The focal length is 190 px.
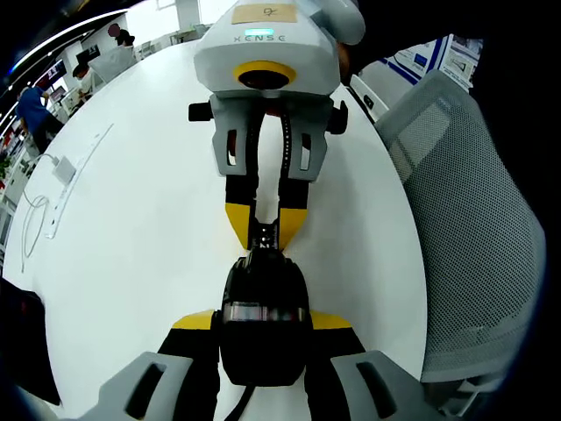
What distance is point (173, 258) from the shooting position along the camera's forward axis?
0.17 m

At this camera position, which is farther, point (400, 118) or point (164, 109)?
point (164, 109)

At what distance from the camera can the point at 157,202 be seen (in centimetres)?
19.1

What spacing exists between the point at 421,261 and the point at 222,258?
0.765 ft

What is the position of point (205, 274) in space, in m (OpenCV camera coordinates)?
(-0.058, 0.047, 0.161)

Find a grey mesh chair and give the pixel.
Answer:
(465, 227)

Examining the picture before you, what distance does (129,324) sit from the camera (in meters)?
0.13

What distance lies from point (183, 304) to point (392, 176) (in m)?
0.31

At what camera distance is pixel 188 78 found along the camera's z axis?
36.9cm

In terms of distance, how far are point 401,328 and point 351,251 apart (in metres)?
0.11

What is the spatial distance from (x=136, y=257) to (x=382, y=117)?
0.45 meters

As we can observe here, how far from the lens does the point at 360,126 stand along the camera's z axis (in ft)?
0.90

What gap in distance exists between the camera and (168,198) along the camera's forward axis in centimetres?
19.4

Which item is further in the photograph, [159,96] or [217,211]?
[159,96]

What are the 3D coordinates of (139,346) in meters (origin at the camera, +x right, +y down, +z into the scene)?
(-0.129, 0.123, 0.122)

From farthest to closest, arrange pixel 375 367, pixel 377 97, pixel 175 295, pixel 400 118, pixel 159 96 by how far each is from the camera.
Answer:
pixel 377 97 > pixel 159 96 > pixel 400 118 > pixel 175 295 > pixel 375 367

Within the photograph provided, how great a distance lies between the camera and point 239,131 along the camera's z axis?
125 millimetres

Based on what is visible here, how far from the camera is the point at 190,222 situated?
0.598 feet
